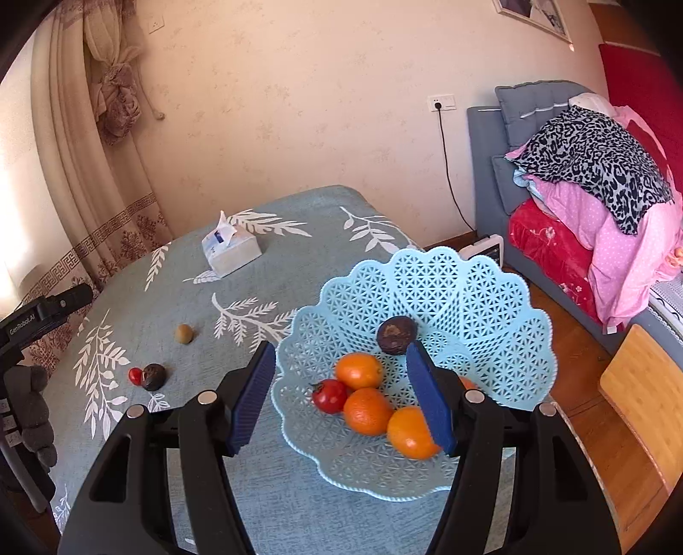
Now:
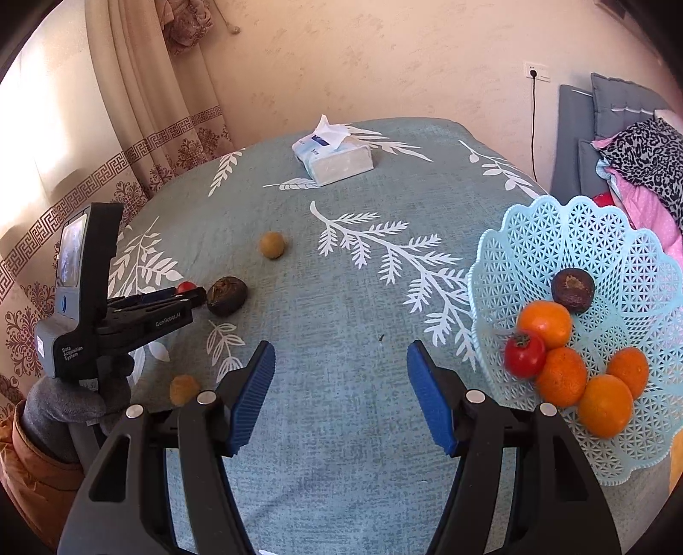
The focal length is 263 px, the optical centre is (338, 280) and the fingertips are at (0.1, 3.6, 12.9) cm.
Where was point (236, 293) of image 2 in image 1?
[157, 375]
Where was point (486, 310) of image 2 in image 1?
[302, 368]
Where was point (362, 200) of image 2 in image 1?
[248, 287]
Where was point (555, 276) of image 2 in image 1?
[381, 326]
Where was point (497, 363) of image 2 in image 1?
[311, 405]
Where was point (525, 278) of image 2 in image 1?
[353, 334]
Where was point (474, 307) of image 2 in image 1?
[282, 368]
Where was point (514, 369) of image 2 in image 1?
[322, 408]
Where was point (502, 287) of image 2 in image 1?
[325, 347]
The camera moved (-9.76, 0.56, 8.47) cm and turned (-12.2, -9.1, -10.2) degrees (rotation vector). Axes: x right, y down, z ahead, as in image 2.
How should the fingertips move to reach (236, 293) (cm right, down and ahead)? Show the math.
Same point in image 1: (157, 375)
Lens distortion: too large to triangulate
Estimated depth ≈ 22.8 cm
Right of the camera ≈ -9.3 cm
Down from the camera ≈ 1.2 cm
From the fingertips = (right, down, depth) − fingertips = (-9.3, 1.2, 22.8) − (0.1, 3.6, 12.9) = (-9.4, -2.4, 9.9) cm
Is that point where the fingertips would close? no
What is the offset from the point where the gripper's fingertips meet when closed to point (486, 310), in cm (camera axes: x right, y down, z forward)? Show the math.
Same point in image 1: (302, 368)
Lens distortion: too large to triangulate
Estimated depth ≈ 14.2 cm
Right of the camera ≈ 9.1 cm
Down from the camera ≈ 1.8 cm
From the fingertips = (right, down, depth) − fingertips = (9.1, 1.8, 14.2) − (0.1, 3.6, 12.9) = (9.0, -1.8, 1.3) cm
Is that point where the fingertips would close? no
